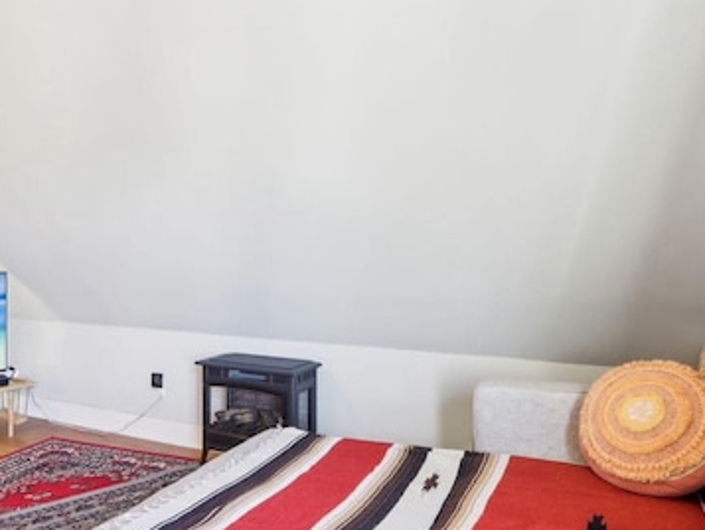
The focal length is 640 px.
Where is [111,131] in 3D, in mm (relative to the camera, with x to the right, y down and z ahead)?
(-1050, -579, 2695)

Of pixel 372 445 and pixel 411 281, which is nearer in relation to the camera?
pixel 372 445

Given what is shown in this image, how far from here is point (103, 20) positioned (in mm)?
2282

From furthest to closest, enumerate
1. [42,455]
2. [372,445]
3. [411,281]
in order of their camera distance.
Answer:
[42,455]
[411,281]
[372,445]

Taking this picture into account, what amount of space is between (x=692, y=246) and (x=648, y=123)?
60 cm

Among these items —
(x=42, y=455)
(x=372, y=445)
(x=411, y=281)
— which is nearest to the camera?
(x=372, y=445)

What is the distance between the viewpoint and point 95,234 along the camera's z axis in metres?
3.30

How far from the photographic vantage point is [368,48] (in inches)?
82.5

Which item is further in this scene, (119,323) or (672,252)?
(119,323)

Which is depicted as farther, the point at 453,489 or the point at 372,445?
the point at 372,445

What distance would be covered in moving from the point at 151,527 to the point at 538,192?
169cm

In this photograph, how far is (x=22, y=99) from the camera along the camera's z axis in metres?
2.71

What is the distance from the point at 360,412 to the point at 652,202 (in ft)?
5.90

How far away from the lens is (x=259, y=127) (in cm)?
245

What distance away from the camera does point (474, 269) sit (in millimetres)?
2776

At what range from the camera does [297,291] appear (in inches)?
126

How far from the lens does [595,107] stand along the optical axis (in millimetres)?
2069

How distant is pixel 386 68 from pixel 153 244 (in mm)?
1663

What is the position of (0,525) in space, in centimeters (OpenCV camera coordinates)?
(-148, 110, 261)

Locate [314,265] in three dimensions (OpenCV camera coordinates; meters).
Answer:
(-0.18, 0.00, 3.02)

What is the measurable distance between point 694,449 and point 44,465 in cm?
304

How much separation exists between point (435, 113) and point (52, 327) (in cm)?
319

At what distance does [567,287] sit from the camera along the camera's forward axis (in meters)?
2.74
